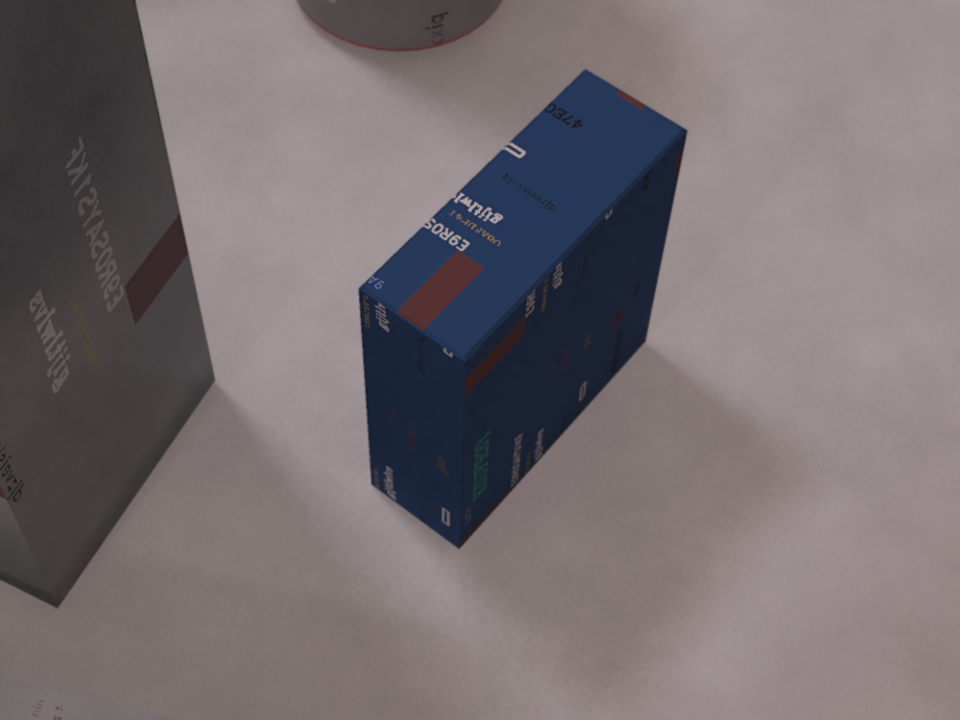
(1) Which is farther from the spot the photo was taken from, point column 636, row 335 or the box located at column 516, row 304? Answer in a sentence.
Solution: My answer is point column 636, row 335.
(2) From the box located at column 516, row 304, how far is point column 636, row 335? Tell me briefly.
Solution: 0.092 metres
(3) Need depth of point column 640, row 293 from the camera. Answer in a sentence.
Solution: It's about 0.402 metres away.
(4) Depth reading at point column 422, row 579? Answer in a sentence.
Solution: The camera is 0.395 metres from point column 422, row 579.
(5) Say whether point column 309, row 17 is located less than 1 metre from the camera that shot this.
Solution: Yes.
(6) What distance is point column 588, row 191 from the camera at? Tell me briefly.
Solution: Around 0.350 metres.
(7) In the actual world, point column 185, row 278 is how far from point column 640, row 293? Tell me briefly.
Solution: roughly 0.108 metres
